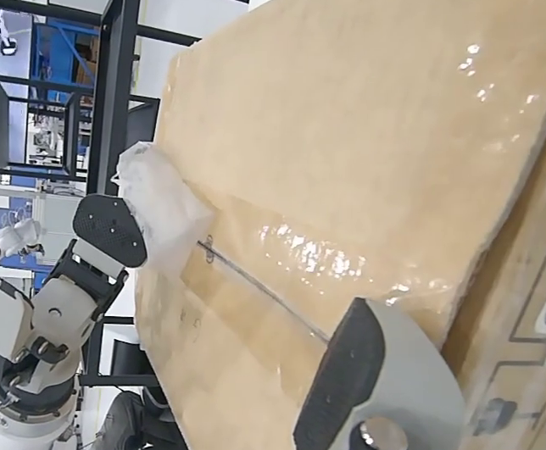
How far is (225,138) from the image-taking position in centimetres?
21.5

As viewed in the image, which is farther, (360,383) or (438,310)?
(438,310)

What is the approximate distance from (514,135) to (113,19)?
2.929 feet

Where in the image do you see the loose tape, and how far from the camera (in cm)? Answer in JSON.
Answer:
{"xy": [158, 194], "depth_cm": 26.0}

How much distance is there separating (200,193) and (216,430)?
0.423ft

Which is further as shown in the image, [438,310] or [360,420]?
[438,310]

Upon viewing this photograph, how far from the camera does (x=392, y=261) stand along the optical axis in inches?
4.61

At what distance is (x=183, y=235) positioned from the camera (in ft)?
0.790

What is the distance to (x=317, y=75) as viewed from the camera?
157 mm

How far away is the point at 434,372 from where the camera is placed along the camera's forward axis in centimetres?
8.6

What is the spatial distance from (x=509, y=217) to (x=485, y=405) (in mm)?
48

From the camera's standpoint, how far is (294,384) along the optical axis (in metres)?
0.151

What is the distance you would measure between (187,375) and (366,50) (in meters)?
0.193

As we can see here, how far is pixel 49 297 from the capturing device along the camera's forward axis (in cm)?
24.5

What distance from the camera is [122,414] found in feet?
3.848

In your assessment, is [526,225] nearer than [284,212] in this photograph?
Yes

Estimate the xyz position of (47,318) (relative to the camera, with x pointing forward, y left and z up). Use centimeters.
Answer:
(23.7, 14.4, -6.1)

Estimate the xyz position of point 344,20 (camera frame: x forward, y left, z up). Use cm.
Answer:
(14.7, -2.2, 6.4)
